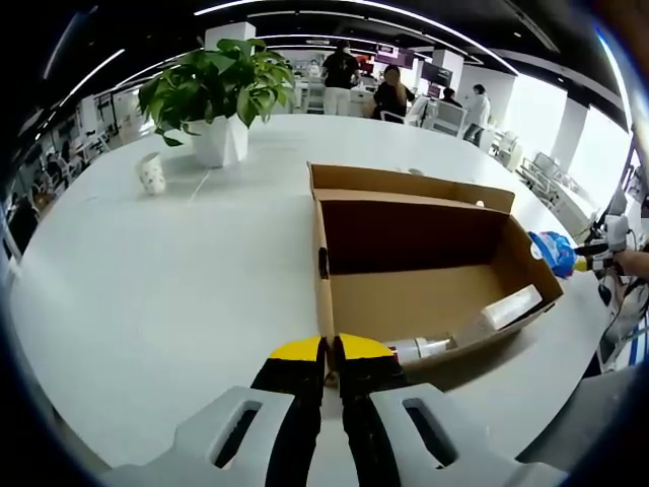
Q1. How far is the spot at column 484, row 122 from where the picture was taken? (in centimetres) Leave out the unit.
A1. 238.6

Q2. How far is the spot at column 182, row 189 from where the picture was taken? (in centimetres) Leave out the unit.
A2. 36.9

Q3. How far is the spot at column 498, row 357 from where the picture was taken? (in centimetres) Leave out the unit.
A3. 16.3

